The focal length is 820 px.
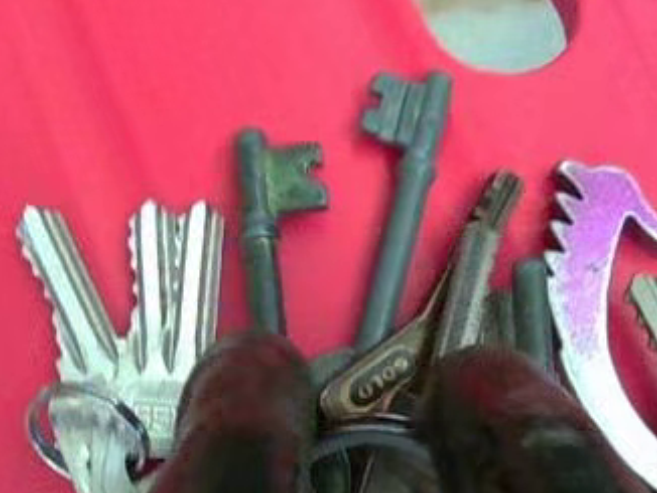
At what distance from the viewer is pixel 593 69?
151mm

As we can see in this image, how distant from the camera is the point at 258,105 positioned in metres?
0.141

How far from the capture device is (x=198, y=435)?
0.241 ft

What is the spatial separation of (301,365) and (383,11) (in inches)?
3.08

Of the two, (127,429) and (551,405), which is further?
(127,429)

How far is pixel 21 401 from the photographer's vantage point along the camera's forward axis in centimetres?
12.0

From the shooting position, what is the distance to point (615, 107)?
0.149 metres

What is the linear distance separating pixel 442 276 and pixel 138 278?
47 millimetres

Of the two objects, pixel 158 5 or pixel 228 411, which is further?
pixel 158 5

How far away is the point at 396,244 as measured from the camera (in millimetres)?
129

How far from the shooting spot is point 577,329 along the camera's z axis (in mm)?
126

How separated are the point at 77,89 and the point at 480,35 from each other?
0.074 metres

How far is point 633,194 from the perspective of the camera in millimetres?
136

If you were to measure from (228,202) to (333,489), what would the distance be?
0.164ft

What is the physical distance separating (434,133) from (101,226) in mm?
56

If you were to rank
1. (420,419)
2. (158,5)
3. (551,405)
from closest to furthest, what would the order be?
1. (551,405)
2. (420,419)
3. (158,5)

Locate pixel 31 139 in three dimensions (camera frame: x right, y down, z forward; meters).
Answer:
(-0.048, -0.017, 0.135)

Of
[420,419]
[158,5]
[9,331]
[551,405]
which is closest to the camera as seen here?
[551,405]

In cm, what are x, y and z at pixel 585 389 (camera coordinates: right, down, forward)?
(3.9, 2.2, 12.2)

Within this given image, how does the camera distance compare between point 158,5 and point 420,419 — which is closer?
point 420,419

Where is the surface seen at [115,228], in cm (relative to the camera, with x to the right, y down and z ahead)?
(-3.4, -0.3, 13.1)

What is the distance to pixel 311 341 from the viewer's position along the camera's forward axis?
127 millimetres
